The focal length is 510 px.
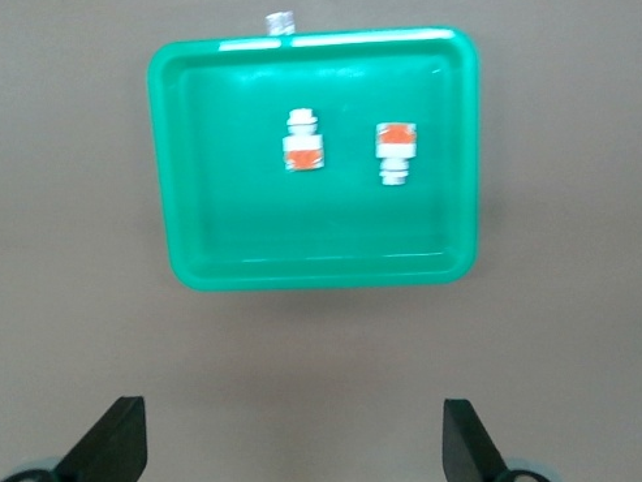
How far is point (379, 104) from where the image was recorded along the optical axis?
0.527m

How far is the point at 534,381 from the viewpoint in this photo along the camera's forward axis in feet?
1.970

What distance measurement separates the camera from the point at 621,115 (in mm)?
515

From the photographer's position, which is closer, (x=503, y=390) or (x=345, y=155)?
(x=345, y=155)

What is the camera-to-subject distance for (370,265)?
1.832ft

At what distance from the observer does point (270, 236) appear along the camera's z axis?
57.1 centimetres

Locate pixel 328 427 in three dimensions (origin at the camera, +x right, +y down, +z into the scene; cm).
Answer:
(1.0, 23.0, 63.2)

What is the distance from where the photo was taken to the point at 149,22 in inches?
20.33

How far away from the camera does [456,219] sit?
0.538m

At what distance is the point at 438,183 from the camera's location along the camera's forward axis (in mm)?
546

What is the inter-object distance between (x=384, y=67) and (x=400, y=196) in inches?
5.42

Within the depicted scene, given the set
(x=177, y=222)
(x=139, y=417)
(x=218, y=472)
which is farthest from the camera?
(x=218, y=472)

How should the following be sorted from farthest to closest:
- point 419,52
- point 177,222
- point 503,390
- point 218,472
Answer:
point 218,472 > point 503,390 > point 177,222 > point 419,52

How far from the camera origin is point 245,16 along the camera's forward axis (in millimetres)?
510

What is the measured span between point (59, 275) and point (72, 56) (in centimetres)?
25.0

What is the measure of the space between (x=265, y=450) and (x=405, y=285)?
27.8 cm

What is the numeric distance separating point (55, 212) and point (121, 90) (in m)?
0.163

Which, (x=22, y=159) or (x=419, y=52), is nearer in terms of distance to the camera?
(x=419, y=52)

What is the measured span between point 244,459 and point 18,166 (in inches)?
17.44

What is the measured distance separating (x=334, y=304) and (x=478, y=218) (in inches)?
7.46

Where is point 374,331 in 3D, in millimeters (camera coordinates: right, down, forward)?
(63, 105, 595)

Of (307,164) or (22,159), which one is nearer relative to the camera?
(307,164)

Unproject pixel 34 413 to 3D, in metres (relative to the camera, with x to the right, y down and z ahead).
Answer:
(-0.363, 0.219, 0.650)
